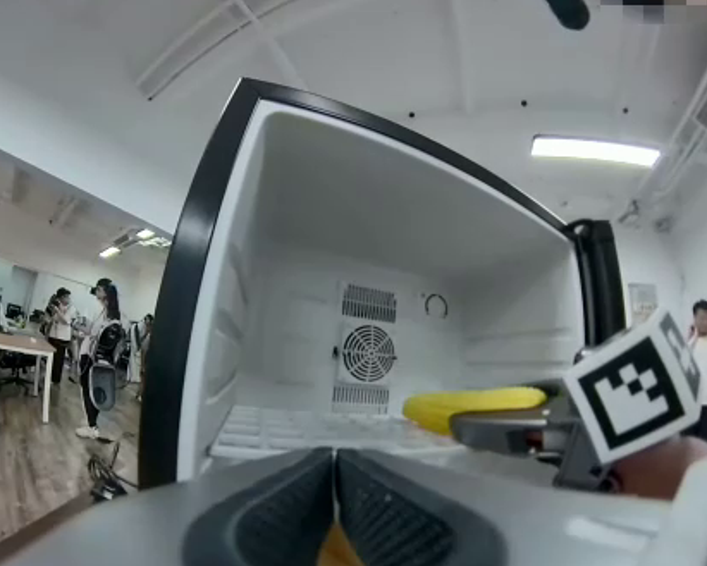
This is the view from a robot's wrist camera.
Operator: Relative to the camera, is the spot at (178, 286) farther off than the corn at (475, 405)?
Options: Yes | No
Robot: No
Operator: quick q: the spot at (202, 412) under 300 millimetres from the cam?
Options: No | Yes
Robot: Yes
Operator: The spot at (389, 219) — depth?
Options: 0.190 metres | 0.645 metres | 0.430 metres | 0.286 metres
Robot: 0.286 metres
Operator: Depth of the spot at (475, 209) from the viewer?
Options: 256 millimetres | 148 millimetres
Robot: 256 millimetres
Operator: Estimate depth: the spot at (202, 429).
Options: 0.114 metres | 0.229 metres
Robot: 0.114 metres
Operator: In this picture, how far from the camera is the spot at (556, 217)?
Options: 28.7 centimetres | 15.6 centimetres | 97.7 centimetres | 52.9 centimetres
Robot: 28.7 centimetres
